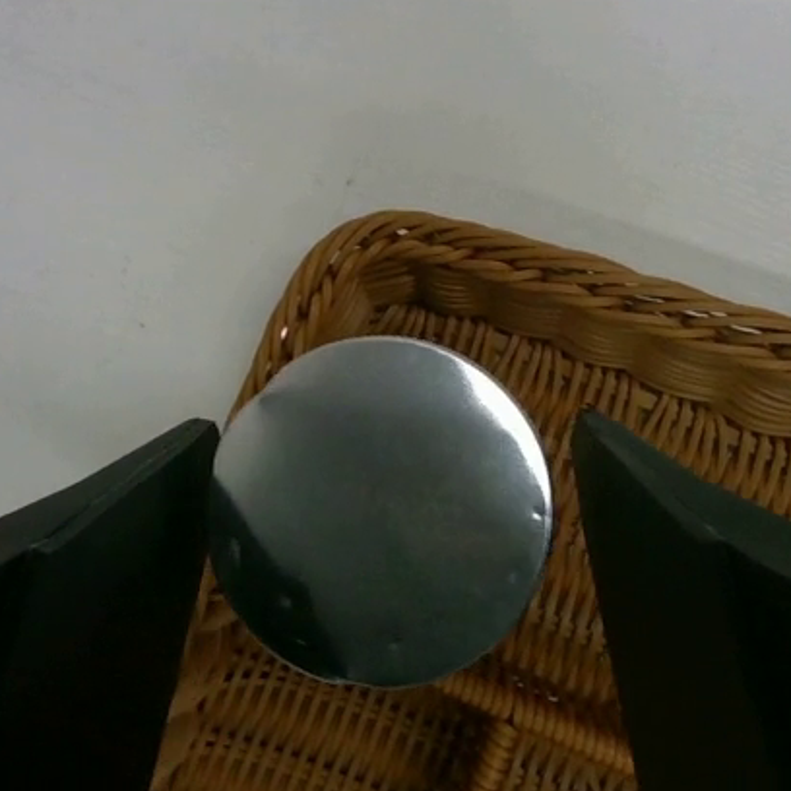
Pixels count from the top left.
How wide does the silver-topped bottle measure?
About 0.056 m across.
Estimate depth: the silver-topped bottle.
I'd say 0.123 m.
